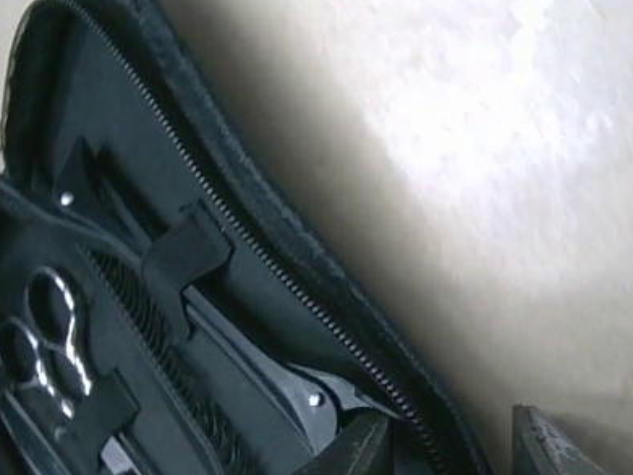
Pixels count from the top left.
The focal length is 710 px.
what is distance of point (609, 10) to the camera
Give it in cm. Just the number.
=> 12.7
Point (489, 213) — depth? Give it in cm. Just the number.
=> 14.8
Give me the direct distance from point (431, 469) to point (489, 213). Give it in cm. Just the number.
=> 5.7
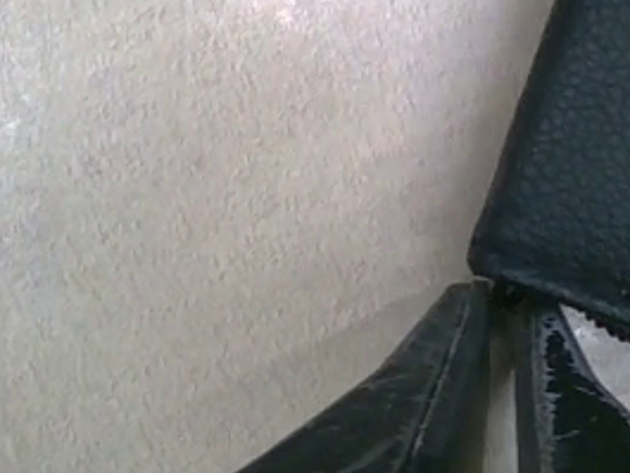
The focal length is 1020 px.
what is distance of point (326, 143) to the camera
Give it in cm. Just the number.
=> 14.8
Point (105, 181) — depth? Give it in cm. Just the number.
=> 14.7
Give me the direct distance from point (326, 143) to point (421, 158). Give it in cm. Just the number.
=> 1.4
